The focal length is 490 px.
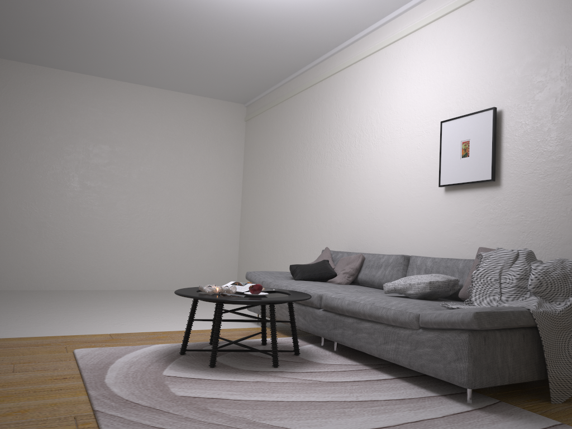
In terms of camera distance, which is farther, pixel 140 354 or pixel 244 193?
pixel 244 193

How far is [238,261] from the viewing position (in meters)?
8.46

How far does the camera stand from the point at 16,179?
6946 mm

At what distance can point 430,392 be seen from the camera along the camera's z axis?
272 cm

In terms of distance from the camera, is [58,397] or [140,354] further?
[140,354]

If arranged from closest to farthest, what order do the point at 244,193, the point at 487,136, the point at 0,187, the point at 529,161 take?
the point at 529,161 → the point at 487,136 → the point at 0,187 → the point at 244,193

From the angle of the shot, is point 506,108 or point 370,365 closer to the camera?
point 370,365

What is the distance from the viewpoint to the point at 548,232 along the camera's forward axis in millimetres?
3408

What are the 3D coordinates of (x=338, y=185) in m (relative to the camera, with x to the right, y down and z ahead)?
(0.38, -0.35, 5.83)

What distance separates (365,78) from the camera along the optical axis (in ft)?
18.0

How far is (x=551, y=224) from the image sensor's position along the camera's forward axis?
3.39 meters

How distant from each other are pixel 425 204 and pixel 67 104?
220 inches

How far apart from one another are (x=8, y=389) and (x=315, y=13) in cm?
430

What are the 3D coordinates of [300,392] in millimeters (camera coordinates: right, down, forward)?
(-29, 936, 2605)

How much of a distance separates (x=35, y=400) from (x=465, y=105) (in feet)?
12.0

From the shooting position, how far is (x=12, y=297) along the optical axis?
611 cm

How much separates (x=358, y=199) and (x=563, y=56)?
2.54 meters

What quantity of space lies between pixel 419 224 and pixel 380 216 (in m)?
0.60

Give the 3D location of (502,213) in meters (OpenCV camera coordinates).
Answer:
(1.49, -0.01, 3.75)

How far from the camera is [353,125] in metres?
5.63

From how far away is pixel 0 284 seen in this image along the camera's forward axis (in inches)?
268

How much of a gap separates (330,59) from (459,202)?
115 inches

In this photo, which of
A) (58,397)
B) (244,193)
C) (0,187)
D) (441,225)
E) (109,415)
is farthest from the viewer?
(244,193)
